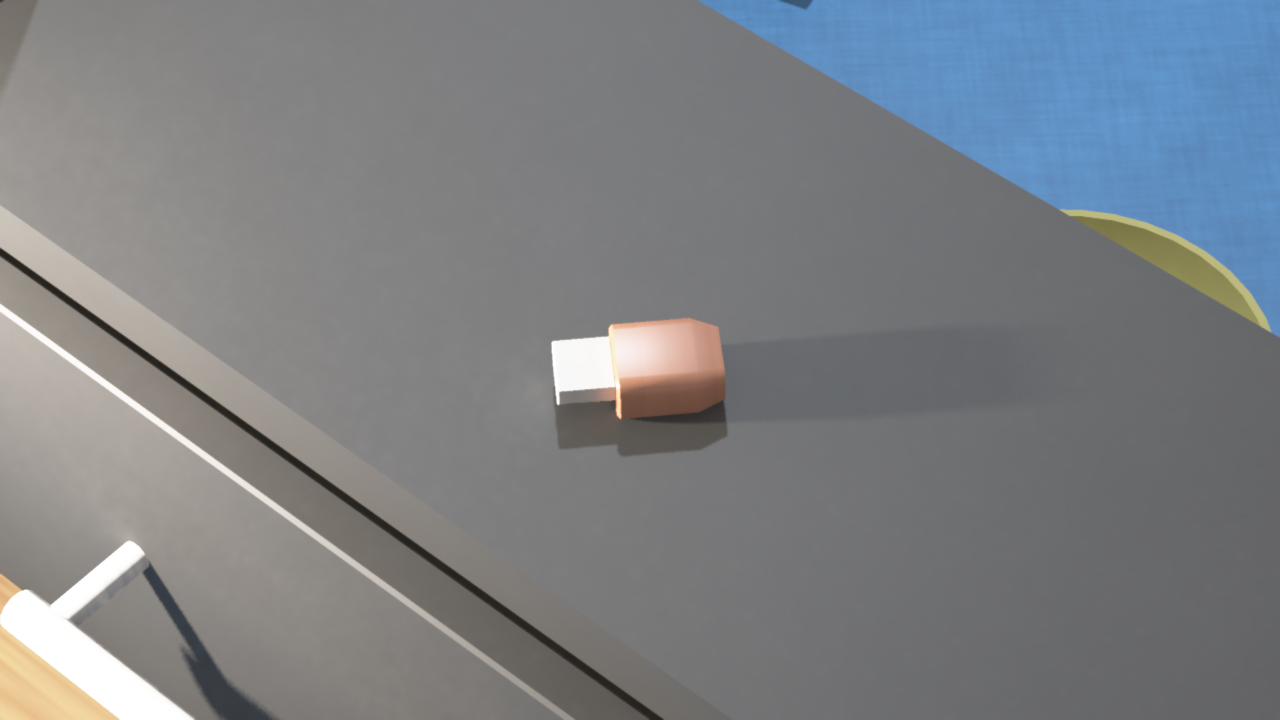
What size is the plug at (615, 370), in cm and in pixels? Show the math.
Physical size ~ 3.6 cm
Endpoints: (555, 376), (722, 362)
Size in pixels = sqrt((722 - 555)**2 + (376 - 362)**2) = 168 px
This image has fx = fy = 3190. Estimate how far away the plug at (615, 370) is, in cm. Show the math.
Distance = focal length * physical size / size in pixels = 3190 * 3.6 / 168 = 68.4 cm
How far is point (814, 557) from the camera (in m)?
0.67
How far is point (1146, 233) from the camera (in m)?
1.11
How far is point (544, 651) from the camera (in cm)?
67.5
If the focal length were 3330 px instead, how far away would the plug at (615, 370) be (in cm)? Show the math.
Distance = focal length * physical size / size in pixels = 3330 * 3.6 / 168 = 71.4 cm
